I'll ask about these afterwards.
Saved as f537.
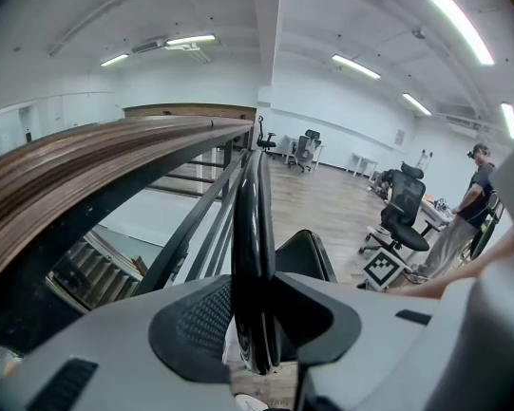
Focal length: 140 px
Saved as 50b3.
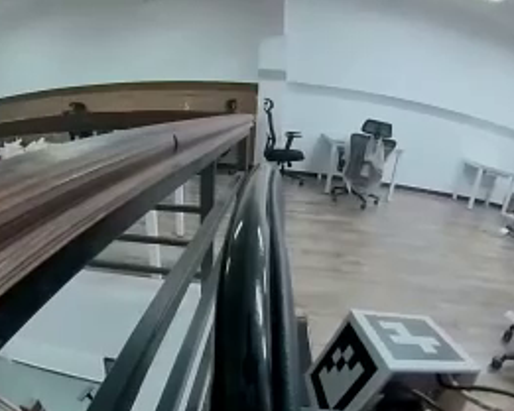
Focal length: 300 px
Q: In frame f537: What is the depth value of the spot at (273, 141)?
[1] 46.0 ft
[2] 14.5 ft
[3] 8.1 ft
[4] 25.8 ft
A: 2
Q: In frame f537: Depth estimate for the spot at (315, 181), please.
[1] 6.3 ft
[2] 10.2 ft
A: 2
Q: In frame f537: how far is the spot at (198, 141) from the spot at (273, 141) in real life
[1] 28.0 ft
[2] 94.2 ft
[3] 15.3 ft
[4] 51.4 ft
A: 3
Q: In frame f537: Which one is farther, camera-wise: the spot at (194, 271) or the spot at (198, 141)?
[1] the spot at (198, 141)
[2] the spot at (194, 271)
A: 2
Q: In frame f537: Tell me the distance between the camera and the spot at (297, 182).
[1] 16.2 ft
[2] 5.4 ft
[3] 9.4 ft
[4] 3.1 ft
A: 3
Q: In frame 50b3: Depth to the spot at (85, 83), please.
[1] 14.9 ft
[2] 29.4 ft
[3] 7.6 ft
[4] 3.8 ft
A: 1
